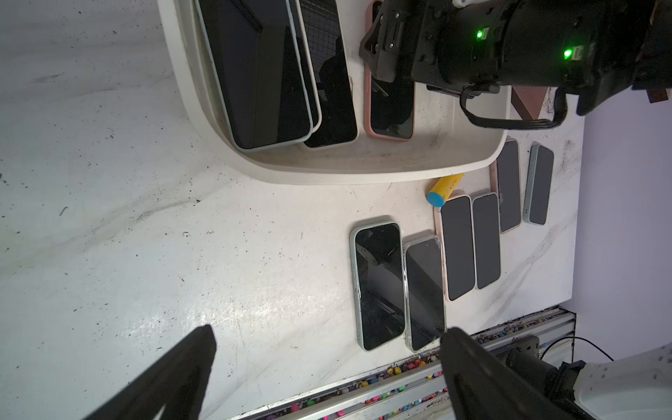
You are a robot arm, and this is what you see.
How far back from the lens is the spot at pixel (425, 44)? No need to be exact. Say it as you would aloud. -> eight inches
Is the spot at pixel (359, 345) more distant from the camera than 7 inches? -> yes
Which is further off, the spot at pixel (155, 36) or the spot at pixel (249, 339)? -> the spot at pixel (249, 339)
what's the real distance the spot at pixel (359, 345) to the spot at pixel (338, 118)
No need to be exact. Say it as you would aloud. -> ten inches
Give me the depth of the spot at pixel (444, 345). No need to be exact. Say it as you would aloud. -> four inches
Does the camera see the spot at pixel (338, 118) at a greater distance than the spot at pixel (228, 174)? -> yes
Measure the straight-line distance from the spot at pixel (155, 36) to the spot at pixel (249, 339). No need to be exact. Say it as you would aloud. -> eleven inches
